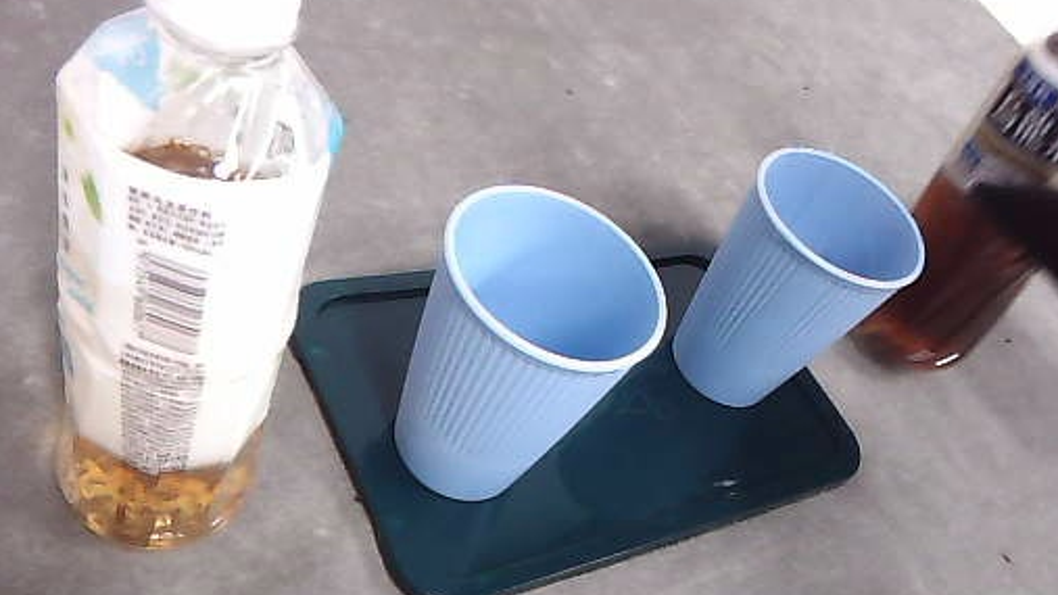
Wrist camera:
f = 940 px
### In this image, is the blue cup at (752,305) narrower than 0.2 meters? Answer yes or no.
Yes

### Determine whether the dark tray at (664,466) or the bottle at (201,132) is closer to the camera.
The bottle

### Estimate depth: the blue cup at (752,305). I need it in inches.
Approximately 16.6 inches

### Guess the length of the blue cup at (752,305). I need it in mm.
Approximately 122 millimeters

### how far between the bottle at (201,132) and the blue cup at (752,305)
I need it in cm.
Approximately 27.5 centimeters

